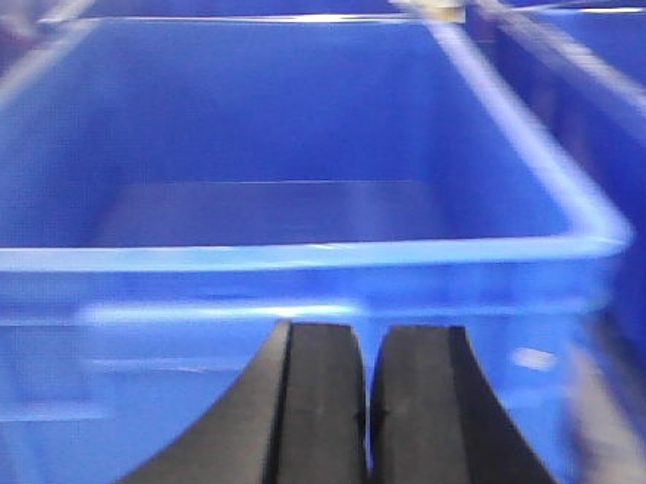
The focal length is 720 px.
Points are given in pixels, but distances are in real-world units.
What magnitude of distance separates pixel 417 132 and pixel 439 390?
589mm

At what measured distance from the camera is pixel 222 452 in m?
0.084

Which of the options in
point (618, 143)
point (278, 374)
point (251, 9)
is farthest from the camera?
point (251, 9)

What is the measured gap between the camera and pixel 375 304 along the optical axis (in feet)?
0.966

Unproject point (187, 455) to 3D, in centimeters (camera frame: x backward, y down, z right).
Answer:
(-8.3, 2.4, -1.5)

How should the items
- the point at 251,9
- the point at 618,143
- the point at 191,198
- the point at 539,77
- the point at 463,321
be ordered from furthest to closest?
1. the point at 251,9
2. the point at 191,198
3. the point at 539,77
4. the point at 618,143
5. the point at 463,321

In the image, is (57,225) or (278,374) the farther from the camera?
(57,225)

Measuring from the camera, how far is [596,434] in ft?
1.406

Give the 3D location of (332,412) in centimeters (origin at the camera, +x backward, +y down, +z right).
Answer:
(-9.5, 2.2, 0.1)

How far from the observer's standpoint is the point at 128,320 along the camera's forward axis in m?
0.290

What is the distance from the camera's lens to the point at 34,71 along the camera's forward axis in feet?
1.660

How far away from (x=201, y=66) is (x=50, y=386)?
40.6cm

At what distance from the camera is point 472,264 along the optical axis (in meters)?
0.290

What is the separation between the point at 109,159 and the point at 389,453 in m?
0.594

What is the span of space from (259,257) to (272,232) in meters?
0.369

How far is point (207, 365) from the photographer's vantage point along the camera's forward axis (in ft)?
1.002

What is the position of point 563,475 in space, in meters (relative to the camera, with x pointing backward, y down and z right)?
(-0.368, 0.118, 0.121)

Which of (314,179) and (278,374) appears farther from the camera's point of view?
(314,179)

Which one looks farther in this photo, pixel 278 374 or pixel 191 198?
pixel 191 198

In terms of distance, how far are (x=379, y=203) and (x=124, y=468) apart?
0.391 metres

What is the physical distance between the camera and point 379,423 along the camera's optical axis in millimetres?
95

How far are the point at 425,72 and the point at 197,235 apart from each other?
0.248m

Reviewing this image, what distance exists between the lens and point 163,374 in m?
0.310
